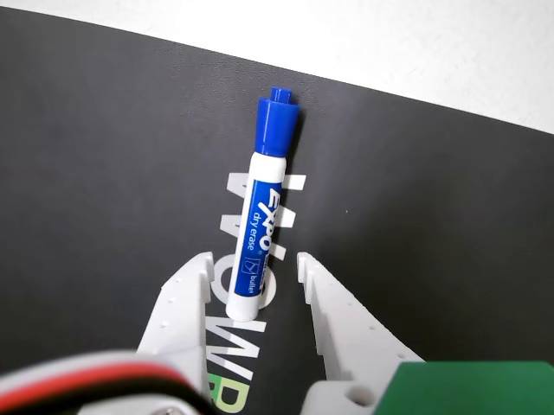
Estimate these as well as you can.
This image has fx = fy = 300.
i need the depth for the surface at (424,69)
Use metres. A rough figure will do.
About 0.13 m

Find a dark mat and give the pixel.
(105,173)

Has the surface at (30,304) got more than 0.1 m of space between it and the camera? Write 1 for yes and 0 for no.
1

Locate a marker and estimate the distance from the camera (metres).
(264,215), 0.15 m

